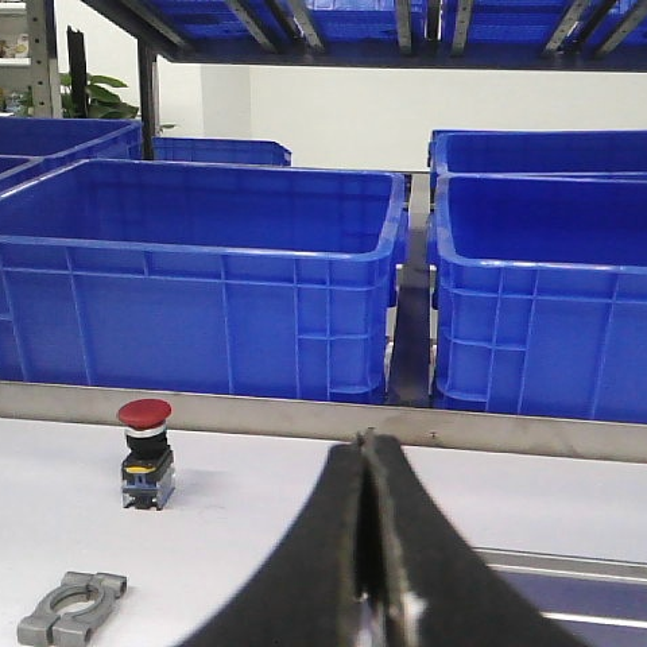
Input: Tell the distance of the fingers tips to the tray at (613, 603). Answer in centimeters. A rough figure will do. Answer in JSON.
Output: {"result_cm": 36}
